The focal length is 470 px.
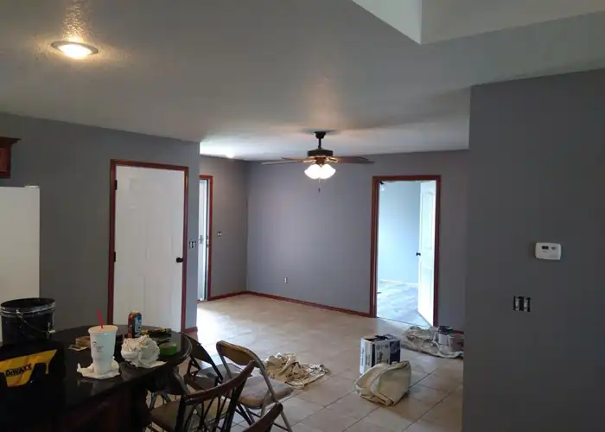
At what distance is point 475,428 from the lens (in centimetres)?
294

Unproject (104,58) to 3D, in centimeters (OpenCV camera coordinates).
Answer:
(-103, -82, 245)

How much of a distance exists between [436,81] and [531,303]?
4.66 ft

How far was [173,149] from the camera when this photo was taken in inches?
216

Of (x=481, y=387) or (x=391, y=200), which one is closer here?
(x=481, y=387)

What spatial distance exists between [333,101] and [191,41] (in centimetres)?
140

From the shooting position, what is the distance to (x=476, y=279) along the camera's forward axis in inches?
116

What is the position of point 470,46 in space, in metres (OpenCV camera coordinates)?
(0.78, -0.79, 2.20)

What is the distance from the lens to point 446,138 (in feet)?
16.9

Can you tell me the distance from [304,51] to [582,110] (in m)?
1.58

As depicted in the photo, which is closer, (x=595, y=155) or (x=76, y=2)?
(x=76, y=2)

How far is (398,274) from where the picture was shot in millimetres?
9852

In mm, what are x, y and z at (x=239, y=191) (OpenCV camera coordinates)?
(-1099, -432, 8266)

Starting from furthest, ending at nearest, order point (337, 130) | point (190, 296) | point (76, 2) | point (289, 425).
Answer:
point (190, 296) → point (337, 130) → point (289, 425) → point (76, 2)

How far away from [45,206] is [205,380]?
8.01 feet

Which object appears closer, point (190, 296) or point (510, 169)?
point (510, 169)

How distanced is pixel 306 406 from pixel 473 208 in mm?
2076

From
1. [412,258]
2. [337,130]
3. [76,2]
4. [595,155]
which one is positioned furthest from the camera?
[412,258]

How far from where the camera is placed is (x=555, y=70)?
2562 mm

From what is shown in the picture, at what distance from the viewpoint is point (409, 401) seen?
13.1 ft

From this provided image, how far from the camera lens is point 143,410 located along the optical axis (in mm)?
2160

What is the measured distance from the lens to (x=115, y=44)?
87.5 inches

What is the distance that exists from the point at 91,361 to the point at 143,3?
1.65m
